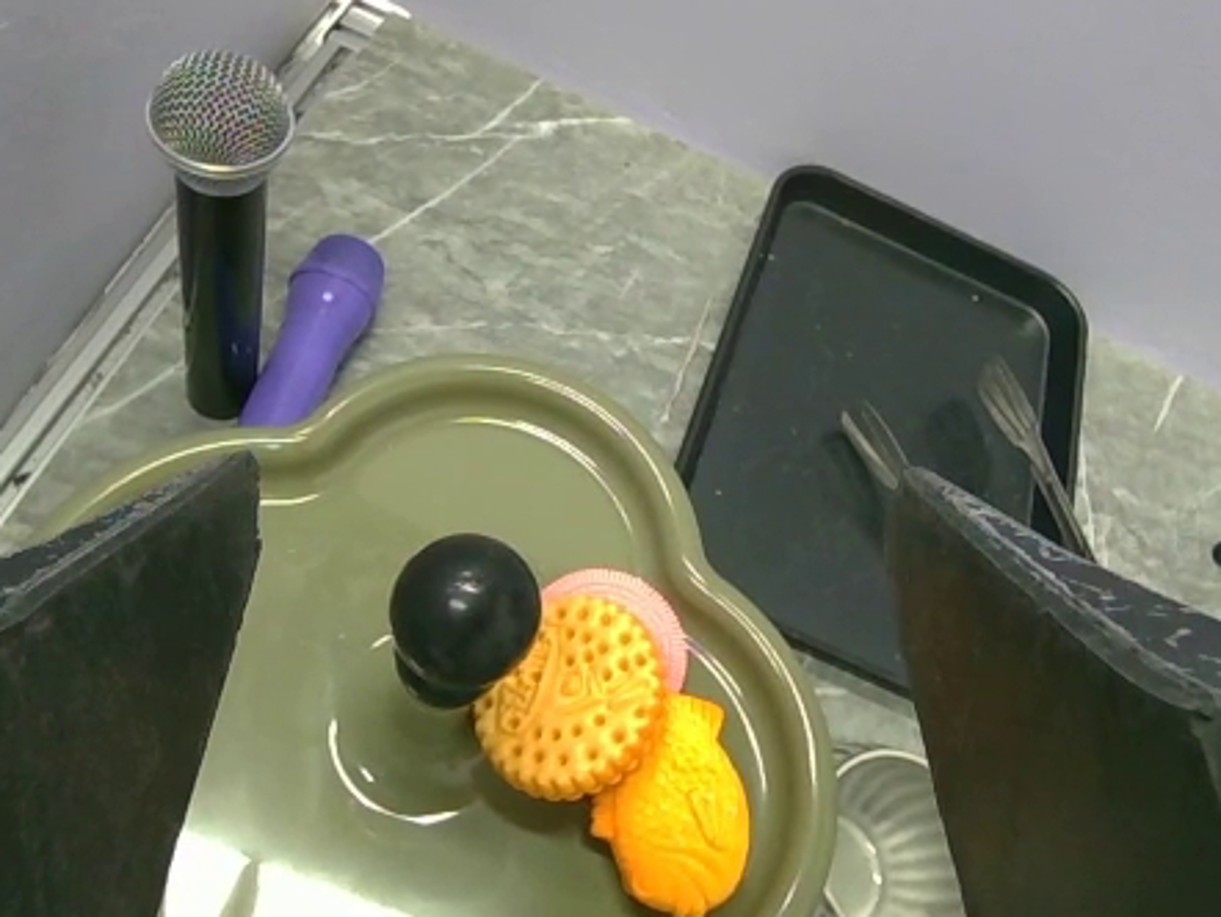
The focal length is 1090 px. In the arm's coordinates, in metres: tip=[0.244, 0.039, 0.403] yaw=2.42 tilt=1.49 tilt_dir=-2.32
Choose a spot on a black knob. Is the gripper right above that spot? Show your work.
Black knob: at (465, 600)
Spot straight below the gripper: (473, 649)
Error right in the picture: about -0.004 m
Error up in the picture: about 0.007 m
Picture right, in the arm's axes = (cos(yaw), sin(yaw)) = (cos(2.42), sin(2.42)) = (-0.751, 0.661)
Picture up, in the arm's axes = (-sin(yaw), cos(yaw)) = (-0.661, -0.751)
Move = error right * picture right + error up * picture up = -0.004 * (-0.751, 0.661) + 0.007 * (-0.661, -0.751) = (-0.002, -0.008) m
Target = tip + move = (0.244, 0.039) + (-0.002, -0.008) = (0.242, 0.031) m
Distance to move = sqrt((-0.002)^2 + (-0.008)^2) = 0.008 m
Lined up (within 0.02 m)? 0.008 < 0.02, so yes
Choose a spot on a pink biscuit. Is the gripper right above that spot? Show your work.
Pink biscuit: at (620, 586)
Spot straight below the gripper: (473, 649)
Error right in the picture: about 0.048 m
Error up in the picture: about 0.044 m
Picture right, in the arm's axes = (cos(yaw), sin(yaw)) = (cos(2.42), sin(2.42)) = (-0.751, 0.661)
Picture up, in the arm's axes = (-sin(yaw), cos(yaw)) = (-0.661, -0.751)
Move = error right * picture right + error up * picture up = 0.048 * (-0.751, 0.661) + 0.044 * (-0.661, -0.751) = (-0.065, -0.001) m
Target = tip + move = (0.244, 0.039) + (-0.065, -0.001) = (0.179, 0.038) m
Distance to move = sqrt((-0.065)^2 + (-0.001)^2) = 0.065 m
Lined up (within 0.02 m)? 0.065 >= 0.02, so no
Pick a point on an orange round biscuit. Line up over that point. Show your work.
Orange round biscuit: at (564, 725)
Spot straight below the gripper: (473, 649)
Error right in the picture: about 0.031 m
Error up in the picture: about 0.002 m
Picture right, in the arm's axes = (cos(yaw), sin(yaw)) = (cos(2.42), sin(2.42)) = (-0.751, 0.661)
Picture up, in the arm's axes = (-sin(yaw), cos(yaw)) = (-0.661, -0.751)
Move = error right * picture right + error up * picture up = 0.031 * (-0.751, 0.661) + 0.002 * (-0.661, -0.751) = (-0.025, 0.019) m
Target = tip + move = (0.244, 0.039) + (-0.025, 0.019) = (0.219, 0.058) m
Distance to move = sqrt((-0.025)^2 + 0.019^2) = 0.031 m
Already lined up (within 0.02 m)? 0.031 >= 0.02, so no
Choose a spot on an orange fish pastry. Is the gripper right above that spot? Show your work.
Orange fish pastry: at (675, 821)
Spot straight below the gripper: (473, 649)
Error right in the picture: about 0.058 m
Error up in the picture: about -0.016 m
Picture right, in the arm's axes = (cos(yaw), sin(yaw)) = (cos(2.42), sin(2.42)) = (-0.751, 0.661)
Picture up, in the arm's axes = (-sin(yaw), cos(yaw)) = (-0.661, -0.751)
Move = error right * picture right + error up * picture up = 0.058 * (-0.751, 0.661) + (-0.016) * (-0.661, -0.751) = (-0.033, 0.050) m
Target = tip + move = (0.244, 0.039) + (-0.033, 0.050) = (0.211, 0.089) m
Distance to move = sqrt((-0.033)^2 + 0.050^2) = 0.060 m
Lined up (within 0.02 m)? 0.060 >= 0.02, so no
